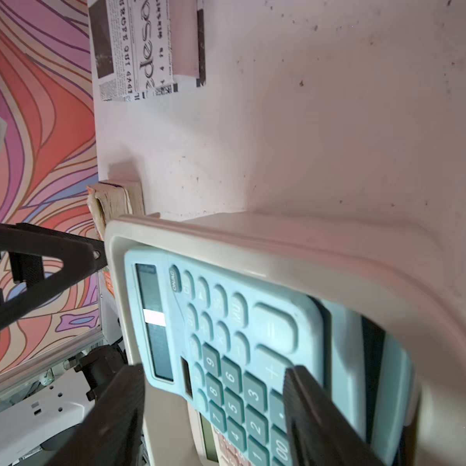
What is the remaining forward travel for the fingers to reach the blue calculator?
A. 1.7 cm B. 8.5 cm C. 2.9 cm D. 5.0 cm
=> D
